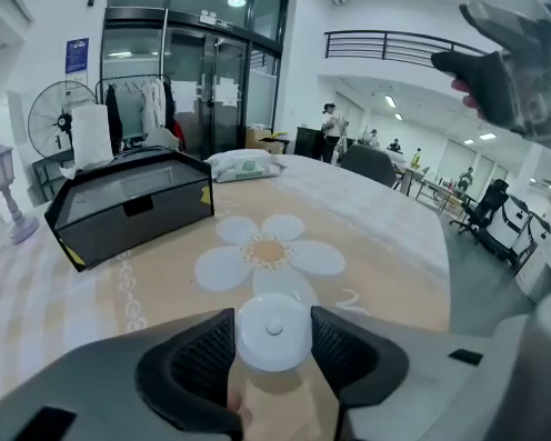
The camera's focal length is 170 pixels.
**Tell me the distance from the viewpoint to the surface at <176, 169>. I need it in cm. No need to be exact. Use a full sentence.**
From where the picture was taken, the surface at <176, 169> is about 25 cm away.

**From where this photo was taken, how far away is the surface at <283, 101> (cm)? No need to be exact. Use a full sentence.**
From the viewpoint of this photo, the surface at <283, 101> is 363 cm away.

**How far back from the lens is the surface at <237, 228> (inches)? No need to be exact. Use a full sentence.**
Looking through the camera, the surface at <237, 228> is about 9 in away.

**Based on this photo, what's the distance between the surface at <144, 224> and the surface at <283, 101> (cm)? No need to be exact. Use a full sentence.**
Measured point to point, the surface at <144, 224> and the surface at <283, 101> are 451 cm apart.

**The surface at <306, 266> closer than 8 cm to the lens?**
No

